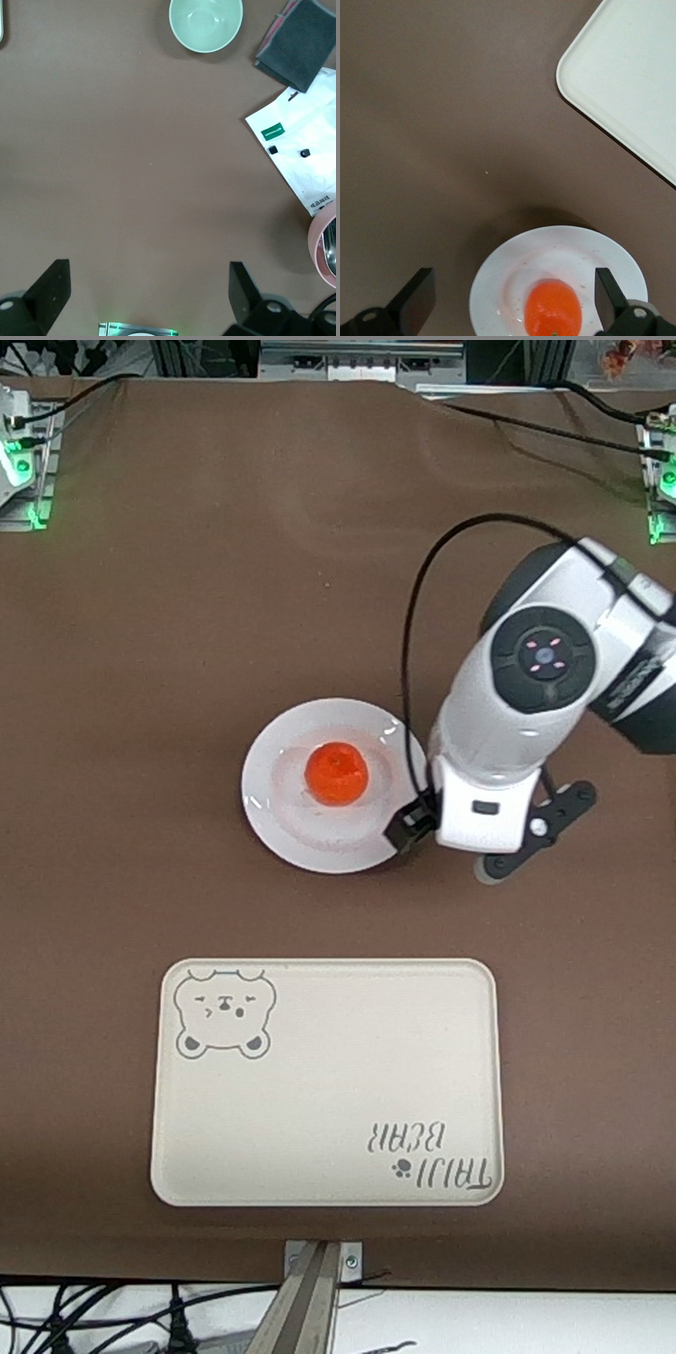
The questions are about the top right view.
Taking depth into account, what's the distance between pixel <557, 212> and the plate at <516, 266>, in centimetres? Number only. -> 9.0
Which one is more in the foreground, the plate at <516, 266> or pixel <597, 57>? -> pixel <597, 57>
At what distance from the camera does pixel <366, 22> appear, in centimetres? Number only. -> 31.7
What is the depth value of the orange at <552, 308>, in centimetres? Number only. -> 33.2
At what distance from the camera does pixel <557, 212> appear, in centimetres? Number only. -> 34.6
